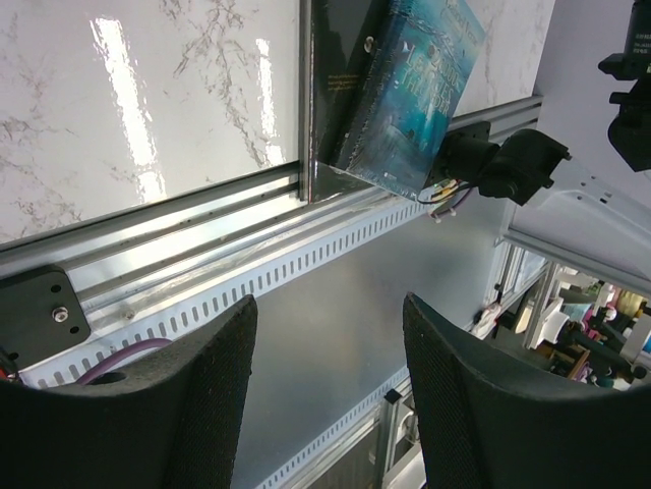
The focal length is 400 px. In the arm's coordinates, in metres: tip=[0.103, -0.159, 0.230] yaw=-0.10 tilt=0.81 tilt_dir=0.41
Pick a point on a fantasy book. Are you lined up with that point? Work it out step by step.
Fantasy book: pixel (430, 41)
Where the gripper would land if lowered straight down: (124, 160)
Offset right in the picture ≈ 0.301 m
Offset up in the picture ≈ 0.071 m
Picture right, in the arm's axes = (cos(yaw), sin(yaw)) = (cos(-0.10), sin(-0.10)) = (0.995, -0.100)
Picture up, in the arm's axes = (-sin(yaw), cos(yaw)) = (0.100, 0.995)
Move = offset right * picture right + offset up * picture up = 0.301 * (0.995, -0.100) + 0.071 * (0.100, 0.995) = (0.307, 0.041) m
Target = tip + move = (0.103, -0.159) + (0.307, 0.041) = (0.410, -0.118) m
Distance to move = sqrt(0.307^2 + 0.041^2) = 0.310 m
Lined up (within 0.02 m)? 0.310 >= 0.02, so no
